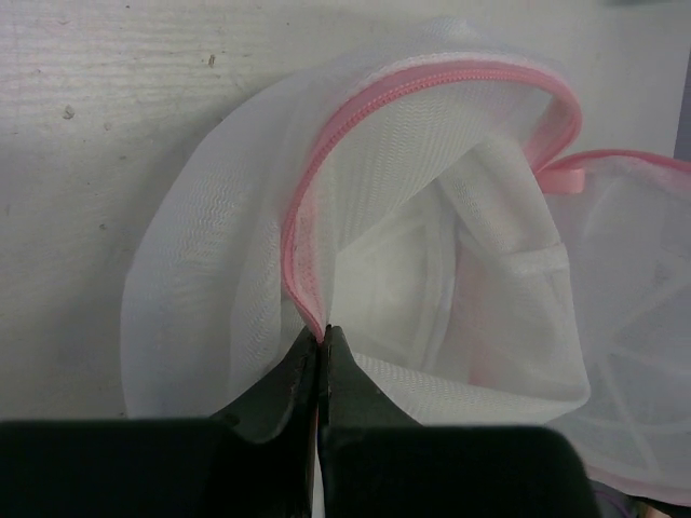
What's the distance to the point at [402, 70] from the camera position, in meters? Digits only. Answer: 0.107
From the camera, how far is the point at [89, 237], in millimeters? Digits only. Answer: 118
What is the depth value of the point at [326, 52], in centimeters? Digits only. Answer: 15.7
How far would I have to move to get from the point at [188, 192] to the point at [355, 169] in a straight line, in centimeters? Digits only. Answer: 5.1
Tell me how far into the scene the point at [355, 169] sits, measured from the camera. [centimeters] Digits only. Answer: 13.5
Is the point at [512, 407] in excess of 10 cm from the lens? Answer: yes
